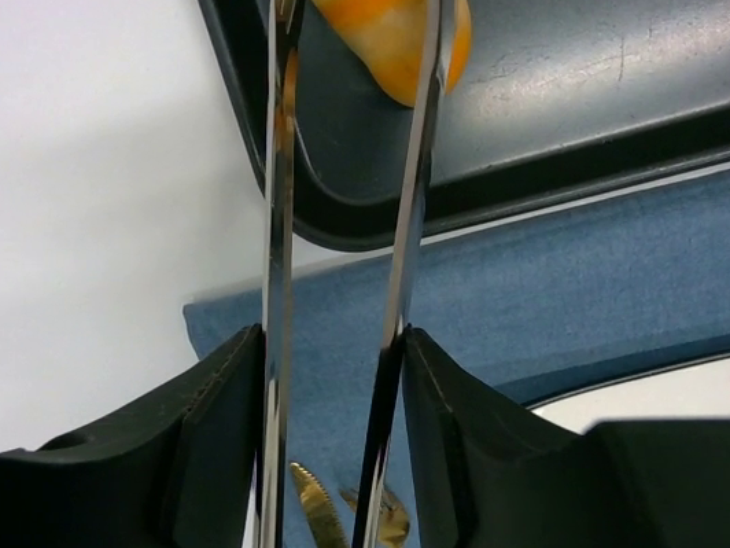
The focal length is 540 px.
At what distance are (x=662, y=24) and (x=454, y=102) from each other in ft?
0.257

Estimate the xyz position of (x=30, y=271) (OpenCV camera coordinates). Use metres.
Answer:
(-0.161, -0.001, 0.254)

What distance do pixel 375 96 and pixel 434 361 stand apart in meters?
0.137

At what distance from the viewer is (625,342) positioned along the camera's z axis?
9.01 inches

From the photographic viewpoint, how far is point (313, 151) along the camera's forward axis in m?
0.222

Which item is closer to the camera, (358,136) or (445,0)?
(445,0)

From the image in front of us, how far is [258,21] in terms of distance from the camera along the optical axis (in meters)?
0.210

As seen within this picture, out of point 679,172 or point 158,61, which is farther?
point 158,61

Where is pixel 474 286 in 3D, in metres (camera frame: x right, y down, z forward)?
(0.046, 0.005, 0.229)

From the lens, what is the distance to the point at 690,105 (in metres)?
0.202

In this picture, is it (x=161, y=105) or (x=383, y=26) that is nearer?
(x=383, y=26)

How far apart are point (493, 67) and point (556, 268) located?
8.4 centimetres

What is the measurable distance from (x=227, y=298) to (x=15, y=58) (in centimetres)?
13.7

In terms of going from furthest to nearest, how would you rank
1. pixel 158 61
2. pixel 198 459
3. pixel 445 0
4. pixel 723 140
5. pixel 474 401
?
pixel 158 61
pixel 723 140
pixel 445 0
pixel 474 401
pixel 198 459

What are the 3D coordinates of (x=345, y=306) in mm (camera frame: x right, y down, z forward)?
(-9, 15, 238)

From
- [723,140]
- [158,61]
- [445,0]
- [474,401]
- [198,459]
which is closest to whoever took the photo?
[198,459]

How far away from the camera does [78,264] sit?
0.821 ft

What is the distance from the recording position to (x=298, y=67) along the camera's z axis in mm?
213

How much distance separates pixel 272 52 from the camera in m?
0.212

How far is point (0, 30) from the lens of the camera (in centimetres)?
22.2

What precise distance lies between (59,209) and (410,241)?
6.38 inches

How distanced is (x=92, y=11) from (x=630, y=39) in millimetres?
212

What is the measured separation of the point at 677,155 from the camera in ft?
0.651
